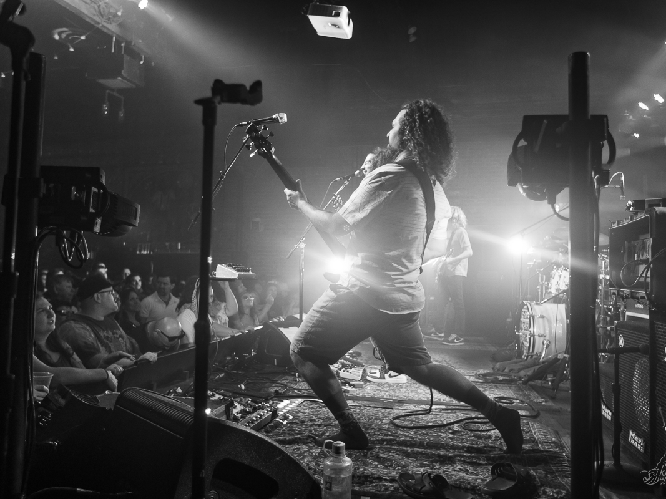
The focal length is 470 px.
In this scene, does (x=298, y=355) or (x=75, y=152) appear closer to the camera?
(x=298, y=355)

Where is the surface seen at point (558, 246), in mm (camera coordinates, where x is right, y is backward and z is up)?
(3025, -6188, 46)

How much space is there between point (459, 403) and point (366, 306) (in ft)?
5.68

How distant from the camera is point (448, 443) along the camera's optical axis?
2.70 m

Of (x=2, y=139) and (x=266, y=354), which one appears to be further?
(x=2, y=139)

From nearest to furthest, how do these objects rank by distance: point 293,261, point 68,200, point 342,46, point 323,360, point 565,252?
point 68,200 → point 323,360 → point 565,252 → point 342,46 → point 293,261

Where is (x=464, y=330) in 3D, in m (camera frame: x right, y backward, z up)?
(2.09, -7.39, -1.30)

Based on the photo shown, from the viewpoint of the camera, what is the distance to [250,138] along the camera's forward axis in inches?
107

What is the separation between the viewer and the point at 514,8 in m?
6.16

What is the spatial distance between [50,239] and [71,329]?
7.68 m

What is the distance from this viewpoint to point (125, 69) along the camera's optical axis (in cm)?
654

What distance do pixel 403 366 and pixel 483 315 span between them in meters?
6.45

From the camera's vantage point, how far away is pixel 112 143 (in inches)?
418

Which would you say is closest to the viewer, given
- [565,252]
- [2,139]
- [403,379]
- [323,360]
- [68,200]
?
[68,200]

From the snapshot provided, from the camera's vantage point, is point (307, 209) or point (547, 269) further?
point (547, 269)

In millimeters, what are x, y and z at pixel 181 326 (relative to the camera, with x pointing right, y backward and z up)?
(-1672, -5235, -855)

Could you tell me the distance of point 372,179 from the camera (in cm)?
249

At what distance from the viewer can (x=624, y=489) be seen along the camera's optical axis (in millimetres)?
2191

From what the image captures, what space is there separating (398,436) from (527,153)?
6.44 feet

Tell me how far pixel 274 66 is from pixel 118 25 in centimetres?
257

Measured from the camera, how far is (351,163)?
30.8ft

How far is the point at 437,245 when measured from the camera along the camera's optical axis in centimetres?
294

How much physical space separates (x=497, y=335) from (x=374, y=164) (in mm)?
6056
